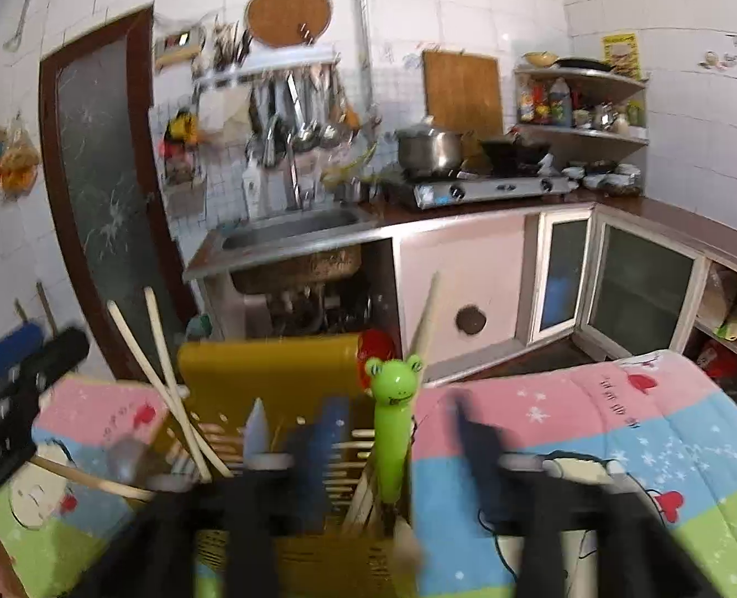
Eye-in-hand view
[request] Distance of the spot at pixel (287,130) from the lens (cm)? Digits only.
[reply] 118.5
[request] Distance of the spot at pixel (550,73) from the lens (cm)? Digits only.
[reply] 126.3
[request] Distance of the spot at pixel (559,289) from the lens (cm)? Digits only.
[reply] 130.5
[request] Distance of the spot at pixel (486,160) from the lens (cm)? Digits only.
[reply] 135.3
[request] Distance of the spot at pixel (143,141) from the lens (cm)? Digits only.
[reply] 109.6
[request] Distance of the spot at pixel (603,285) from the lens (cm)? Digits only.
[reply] 124.4
